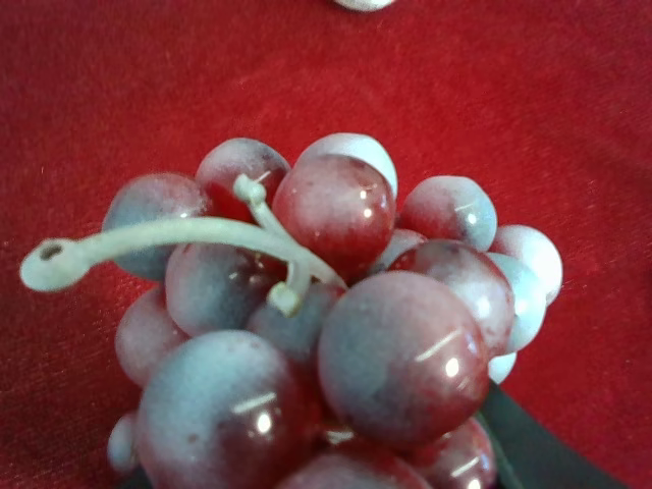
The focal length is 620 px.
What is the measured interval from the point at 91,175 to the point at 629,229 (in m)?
0.263

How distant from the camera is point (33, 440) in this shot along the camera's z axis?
0.711 feet

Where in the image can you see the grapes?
(336, 326)

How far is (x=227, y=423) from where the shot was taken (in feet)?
0.236

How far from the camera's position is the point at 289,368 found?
0.082 m

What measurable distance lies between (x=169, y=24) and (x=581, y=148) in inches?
8.45

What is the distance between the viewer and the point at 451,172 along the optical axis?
30.0 centimetres

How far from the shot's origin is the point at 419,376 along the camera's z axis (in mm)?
74

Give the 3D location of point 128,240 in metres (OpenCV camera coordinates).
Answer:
(-0.026, -0.001, 0.082)

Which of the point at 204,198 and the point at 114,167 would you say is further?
the point at 114,167

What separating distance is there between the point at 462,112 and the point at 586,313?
0.116 meters

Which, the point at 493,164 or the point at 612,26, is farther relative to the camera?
the point at 612,26

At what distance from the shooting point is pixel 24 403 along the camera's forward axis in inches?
8.61

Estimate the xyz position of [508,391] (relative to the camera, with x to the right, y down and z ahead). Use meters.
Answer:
(0.081, 0.066, 0.282)

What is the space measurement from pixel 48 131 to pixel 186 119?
0.175ft

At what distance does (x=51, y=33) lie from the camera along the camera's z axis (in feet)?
0.829

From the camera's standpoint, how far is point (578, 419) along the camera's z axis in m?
0.290

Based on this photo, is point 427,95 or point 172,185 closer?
point 172,185
